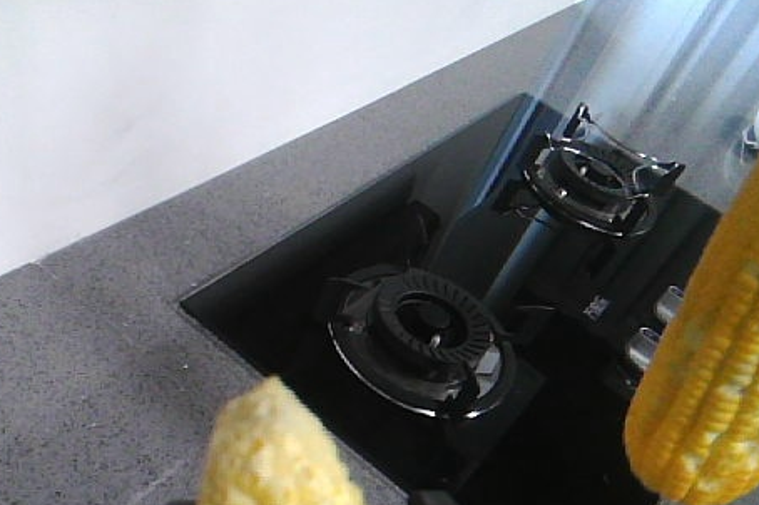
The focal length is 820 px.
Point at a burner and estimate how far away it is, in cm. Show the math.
Location: (425, 345)
Edges: (331, 290), (506, 390)
Span in the image = √((506 - 331)² + (390 - 290)²) = 202 px
True span ≈ 17.9 cm
Depth = focal length × true span / span in the image = 820 × 17.9 / 202 = 72.7 cm
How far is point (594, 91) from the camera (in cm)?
126.0
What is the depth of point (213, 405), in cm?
62.9
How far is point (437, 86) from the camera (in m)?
1.12
